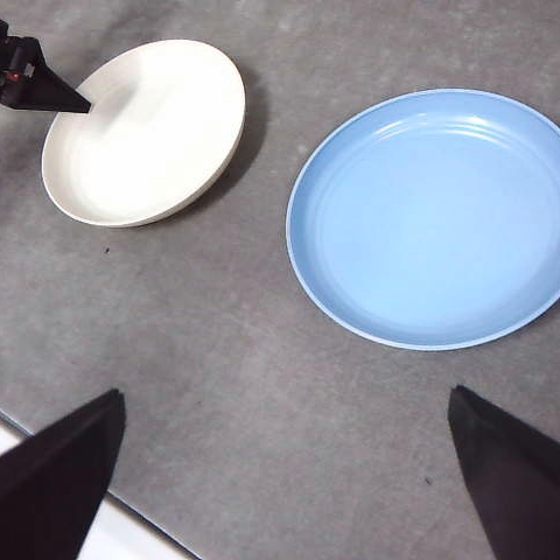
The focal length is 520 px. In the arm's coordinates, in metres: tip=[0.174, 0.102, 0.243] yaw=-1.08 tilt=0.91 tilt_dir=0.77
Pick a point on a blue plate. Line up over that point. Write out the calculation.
Blue plate: pixel (442, 212)
Spot straight below the gripper: (412, 501)
Offset right in the image: about 0.044 m
Offset up in the image: about 0.186 m
Image right, in the arm's axes = (cos(yaw), sin(yaw)) = (cos(-1.08), sin(-1.08)) = (0.471, -0.882)
Image up, in the arm's axes = (-sin(yaw), cos(yaw)) = (0.882, 0.471)
Move = offset right * image right + offset up * image up = 0.044 * (0.471, -0.882) + 0.186 * (0.882, 0.471) = (0.185, 0.049) m
Goal = tip + move = (0.174, 0.102) + (0.185, 0.049) = (0.359, 0.151) m
Length of the move = sqrt(0.185^2 + 0.049^2) = 0.191 m
Lined up to begin with (within 0.02 m)? 0.191 >= 0.02, so no
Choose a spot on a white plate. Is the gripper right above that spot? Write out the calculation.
White plate: pixel (156, 139)
Spot straight below the gripper: (412, 501)
Offset right in the image: about -0.195 m
Offset up in the image: about 0.310 m
Image right, in the arm's axes = (cos(yaw), sin(yaw)) = (cos(-1.08), sin(-1.08)) = (0.471, -0.882)
Image up, in the arm's axes = (-sin(yaw), cos(yaw)) = (0.882, 0.471)
Move = offset right * image right + offset up * image up = -0.195 * (0.471, -0.882) + 0.310 * (0.882, 0.471) = (0.182, 0.318) m
Goal = tip + move = (0.174, 0.102) + (0.182, 0.318) = (0.356, 0.420) m
Length of the move = sqrt(0.182^2 + 0.318^2) = 0.366 m
Lined up (within 0.02 m)? 0.366 >= 0.02, so no
